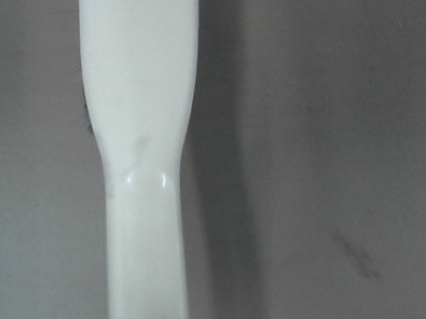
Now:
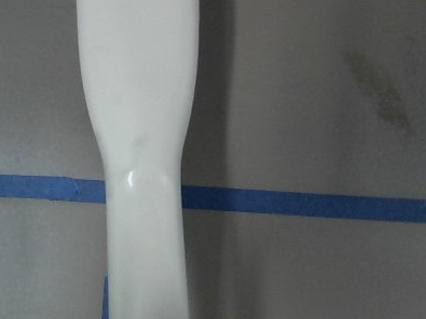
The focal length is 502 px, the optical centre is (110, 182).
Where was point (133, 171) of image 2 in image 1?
moved
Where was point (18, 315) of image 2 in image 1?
out of view
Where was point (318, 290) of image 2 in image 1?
out of view
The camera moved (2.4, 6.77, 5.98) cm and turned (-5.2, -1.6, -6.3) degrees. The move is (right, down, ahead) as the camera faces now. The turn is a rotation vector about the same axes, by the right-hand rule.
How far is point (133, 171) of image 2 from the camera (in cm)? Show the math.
Match in image 1: it moved, so can't triangulate
Depth by eye: about 14.7 cm
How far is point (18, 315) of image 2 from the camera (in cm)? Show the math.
Match in image 1: out of view, so can't triangulate
Depth by eye: about 21.9 cm
